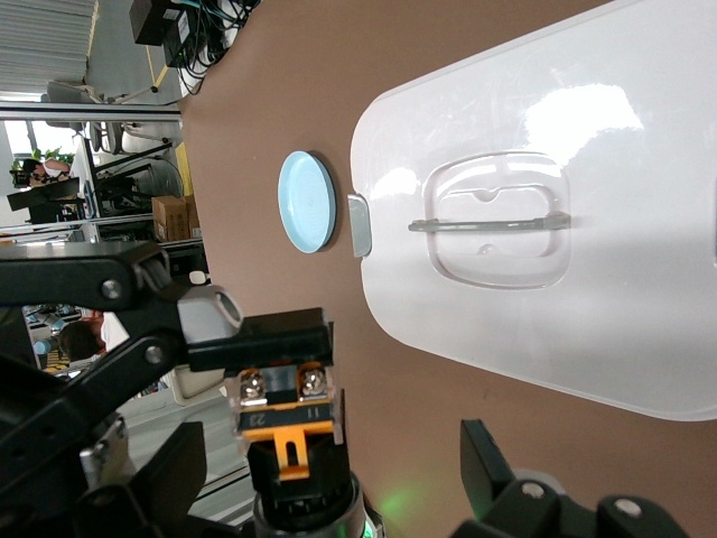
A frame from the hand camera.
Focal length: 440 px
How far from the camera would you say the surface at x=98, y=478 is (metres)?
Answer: About 0.196 metres
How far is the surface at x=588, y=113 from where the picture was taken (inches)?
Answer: About 9.9 inches
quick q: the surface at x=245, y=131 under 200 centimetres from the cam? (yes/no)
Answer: Yes
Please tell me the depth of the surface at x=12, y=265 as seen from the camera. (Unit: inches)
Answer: About 7.0 inches
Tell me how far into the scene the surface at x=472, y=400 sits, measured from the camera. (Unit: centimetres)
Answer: About 57.8 centimetres
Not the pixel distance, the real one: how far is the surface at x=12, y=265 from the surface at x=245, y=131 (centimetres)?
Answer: About 87.9 centimetres
